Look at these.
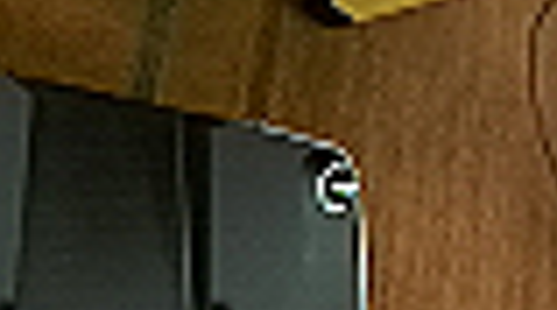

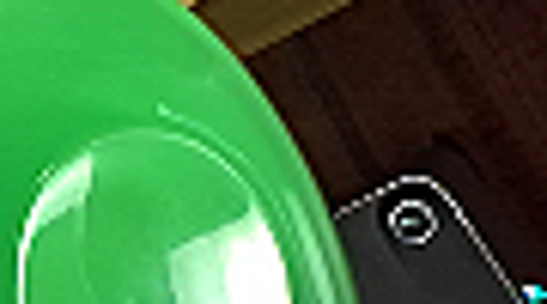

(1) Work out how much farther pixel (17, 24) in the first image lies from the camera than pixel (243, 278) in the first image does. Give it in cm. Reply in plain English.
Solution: By about 13.6 cm.
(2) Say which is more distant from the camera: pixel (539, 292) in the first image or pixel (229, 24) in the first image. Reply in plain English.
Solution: Pixel (539, 292) in the first image, I'd say.
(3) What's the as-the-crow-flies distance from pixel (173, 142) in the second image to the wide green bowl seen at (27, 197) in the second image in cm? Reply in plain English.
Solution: 6.5 cm or so.
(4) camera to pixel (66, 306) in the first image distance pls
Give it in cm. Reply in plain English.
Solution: Close to 54.7 cm.
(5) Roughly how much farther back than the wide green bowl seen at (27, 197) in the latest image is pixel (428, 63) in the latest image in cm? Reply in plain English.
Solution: Looks like 75.5 cm.
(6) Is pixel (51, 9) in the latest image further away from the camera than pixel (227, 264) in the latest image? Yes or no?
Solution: no
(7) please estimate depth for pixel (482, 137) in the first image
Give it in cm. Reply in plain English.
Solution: That's 153.2 cm.
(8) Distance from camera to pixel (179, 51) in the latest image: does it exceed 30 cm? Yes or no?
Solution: no
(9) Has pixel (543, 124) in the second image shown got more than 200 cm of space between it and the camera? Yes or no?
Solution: no
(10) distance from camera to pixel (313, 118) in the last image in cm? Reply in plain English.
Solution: Depth: 105.1 cm.
